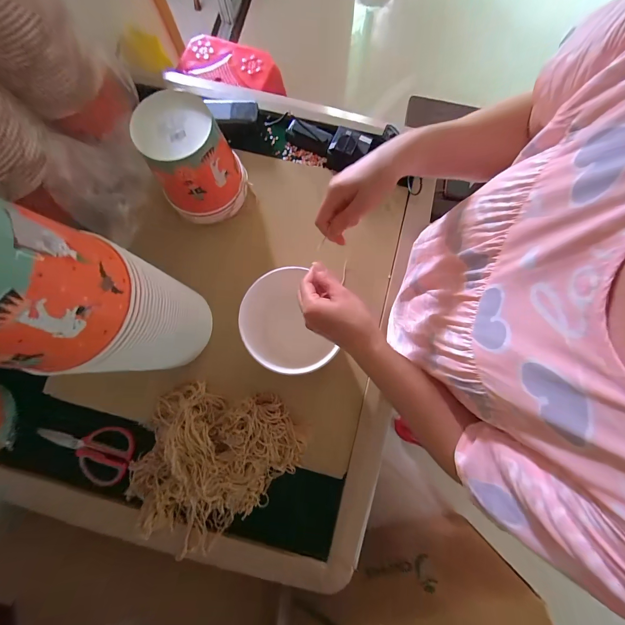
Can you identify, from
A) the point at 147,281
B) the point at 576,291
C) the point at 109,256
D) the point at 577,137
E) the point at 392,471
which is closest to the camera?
the point at 576,291

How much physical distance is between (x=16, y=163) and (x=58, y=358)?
42.8cm

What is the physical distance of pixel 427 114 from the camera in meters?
1.048

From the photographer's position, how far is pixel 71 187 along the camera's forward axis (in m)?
0.498

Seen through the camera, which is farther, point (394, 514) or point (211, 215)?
point (394, 514)

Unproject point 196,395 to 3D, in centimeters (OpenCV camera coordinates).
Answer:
(-21.0, 15.0, 53.0)

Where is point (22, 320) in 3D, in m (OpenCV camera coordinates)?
(-0.228, 0.006, 0.230)

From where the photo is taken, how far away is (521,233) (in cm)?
24.8

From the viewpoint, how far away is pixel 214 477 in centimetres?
46.9

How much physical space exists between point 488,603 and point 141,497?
1.016 m

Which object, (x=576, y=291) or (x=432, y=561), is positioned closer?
(x=576, y=291)

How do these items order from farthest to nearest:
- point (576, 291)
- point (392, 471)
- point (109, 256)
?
point (392, 471), point (109, 256), point (576, 291)

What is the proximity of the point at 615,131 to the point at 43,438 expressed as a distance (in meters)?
0.854

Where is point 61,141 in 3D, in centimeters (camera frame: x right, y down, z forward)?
(-44.5, -30.4, 52.0)

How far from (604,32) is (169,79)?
32.32 inches

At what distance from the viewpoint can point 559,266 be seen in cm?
21.7

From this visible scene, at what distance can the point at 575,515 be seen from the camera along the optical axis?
19.7cm

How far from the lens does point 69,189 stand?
0.499m

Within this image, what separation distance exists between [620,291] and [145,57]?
58.26 inches

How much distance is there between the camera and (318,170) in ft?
2.125

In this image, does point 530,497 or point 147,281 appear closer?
point 530,497

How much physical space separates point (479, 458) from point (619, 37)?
34.8 cm

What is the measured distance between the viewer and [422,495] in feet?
4.018
